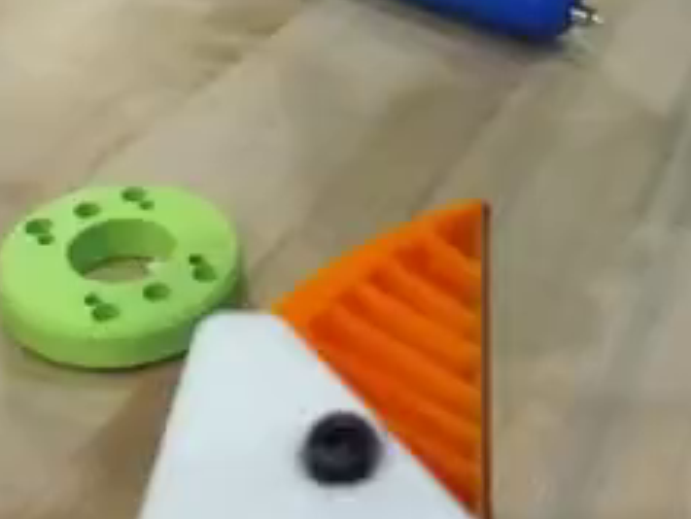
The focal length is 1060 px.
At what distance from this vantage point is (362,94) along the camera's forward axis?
53.7 cm

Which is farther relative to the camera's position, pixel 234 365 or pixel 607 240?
pixel 607 240

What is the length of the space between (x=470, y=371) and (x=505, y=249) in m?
0.298

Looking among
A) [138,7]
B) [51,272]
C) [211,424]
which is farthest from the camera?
[138,7]

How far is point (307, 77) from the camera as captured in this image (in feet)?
1.798

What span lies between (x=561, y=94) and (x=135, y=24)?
0.233m

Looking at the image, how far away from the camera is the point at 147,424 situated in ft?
1.212

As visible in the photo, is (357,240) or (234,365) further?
(357,240)

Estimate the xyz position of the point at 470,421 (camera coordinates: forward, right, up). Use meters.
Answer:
(0.142, 0.017, -0.021)

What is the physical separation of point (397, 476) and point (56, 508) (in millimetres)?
245

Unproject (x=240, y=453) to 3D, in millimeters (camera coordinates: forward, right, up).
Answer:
(127, -12, -22)

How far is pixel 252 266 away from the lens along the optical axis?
0.433 meters

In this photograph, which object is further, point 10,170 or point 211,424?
point 10,170

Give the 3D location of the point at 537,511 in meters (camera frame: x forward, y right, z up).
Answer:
(0.343, 0.063, -0.081)

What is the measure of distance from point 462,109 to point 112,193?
0.185m

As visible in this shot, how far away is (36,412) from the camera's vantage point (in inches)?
14.71

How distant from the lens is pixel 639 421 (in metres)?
0.373

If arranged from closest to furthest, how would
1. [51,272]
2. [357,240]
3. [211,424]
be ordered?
[211,424]
[51,272]
[357,240]

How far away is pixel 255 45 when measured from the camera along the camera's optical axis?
573 mm

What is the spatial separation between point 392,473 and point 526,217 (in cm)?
35.1

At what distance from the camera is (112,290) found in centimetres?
39.0

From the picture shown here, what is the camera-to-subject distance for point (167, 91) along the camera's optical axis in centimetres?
53.3

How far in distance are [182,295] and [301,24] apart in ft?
0.830
